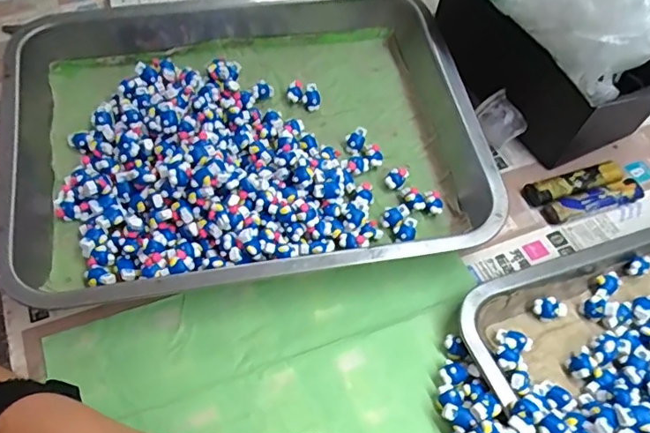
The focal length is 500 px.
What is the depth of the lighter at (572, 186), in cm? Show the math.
Edge pixels: (524, 198), (622, 168)
Real span ≈ 8.3 cm
Span in pixels = √((622 − 524)² + (198 − 168)²) = 102 px
Distance = focal length × real span ÷ span in pixels = 500 × 8.3 ÷ 102 = 40.7 cm
